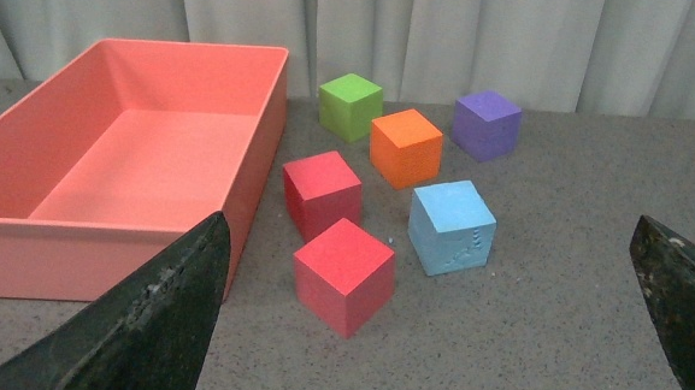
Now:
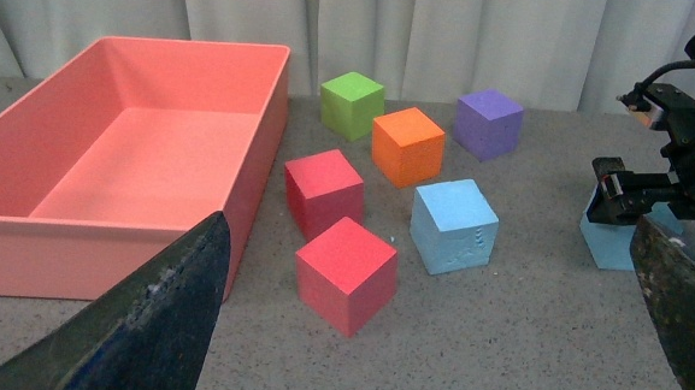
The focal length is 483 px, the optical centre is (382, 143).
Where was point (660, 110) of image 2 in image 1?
moved
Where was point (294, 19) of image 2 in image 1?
[293, 21]
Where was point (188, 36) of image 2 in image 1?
[187, 38]
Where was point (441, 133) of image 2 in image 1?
[439, 134]
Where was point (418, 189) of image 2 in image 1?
[416, 190]
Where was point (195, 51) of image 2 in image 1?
[194, 53]
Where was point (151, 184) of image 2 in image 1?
[150, 186]
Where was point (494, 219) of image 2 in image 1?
[492, 220]
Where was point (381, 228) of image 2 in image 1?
[379, 229]
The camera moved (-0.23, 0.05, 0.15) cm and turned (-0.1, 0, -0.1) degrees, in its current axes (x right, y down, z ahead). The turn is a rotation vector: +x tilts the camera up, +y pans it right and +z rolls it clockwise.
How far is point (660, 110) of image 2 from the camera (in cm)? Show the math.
In image 1: it moved, so can't triangulate
Estimated depth ≈ 38.9 cm
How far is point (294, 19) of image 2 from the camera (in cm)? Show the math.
In image 1: (293, 21)
Lens distortion: small
Without the rotation = (293, 21) rotated by (0.1, 0, 0.1) degrees = (293, 20)
Parallax in x = 293 - 294 = -1 px, too small to triangulate
Estimated depth ≈ 65.6 cm
